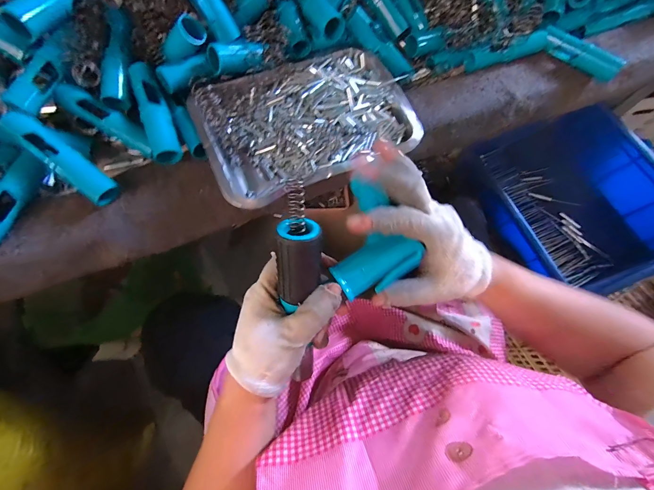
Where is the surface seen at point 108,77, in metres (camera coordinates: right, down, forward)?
(-0.254, -0.195, 0.342)

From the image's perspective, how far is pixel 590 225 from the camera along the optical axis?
2.248 feet

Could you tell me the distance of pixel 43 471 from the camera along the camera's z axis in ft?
1.673

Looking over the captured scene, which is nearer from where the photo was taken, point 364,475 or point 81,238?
point 364,475

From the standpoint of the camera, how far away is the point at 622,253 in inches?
25.72

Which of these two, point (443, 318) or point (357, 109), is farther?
point (443, 318)

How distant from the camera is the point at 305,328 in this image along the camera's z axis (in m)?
0.219

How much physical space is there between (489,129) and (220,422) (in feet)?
1.636

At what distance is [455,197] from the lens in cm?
53.5

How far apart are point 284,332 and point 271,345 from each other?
0.050 ft

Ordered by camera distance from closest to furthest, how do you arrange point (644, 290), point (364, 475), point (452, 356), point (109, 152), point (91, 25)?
point (364, 475)
point (452, 356)
point (91, 25)
point (109, 152)
point (644, 290)

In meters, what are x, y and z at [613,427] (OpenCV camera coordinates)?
(0.186, 0.119, 0.191)

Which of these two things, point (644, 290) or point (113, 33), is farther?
point (644, 290)

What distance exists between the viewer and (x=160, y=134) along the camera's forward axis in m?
0.332

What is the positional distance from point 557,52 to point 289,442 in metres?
0.628

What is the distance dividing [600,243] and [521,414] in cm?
68.8

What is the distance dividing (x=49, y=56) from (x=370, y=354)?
1.751ft

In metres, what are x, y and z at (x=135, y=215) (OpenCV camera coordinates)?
(-0.224, -0.035, 0.344)

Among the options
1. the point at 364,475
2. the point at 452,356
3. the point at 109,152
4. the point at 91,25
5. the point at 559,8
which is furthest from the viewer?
the point at 559,8

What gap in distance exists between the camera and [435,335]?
0.453 m

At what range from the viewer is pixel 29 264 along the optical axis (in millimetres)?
328

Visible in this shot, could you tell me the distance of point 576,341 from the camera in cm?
27.5

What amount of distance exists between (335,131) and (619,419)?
360 mm
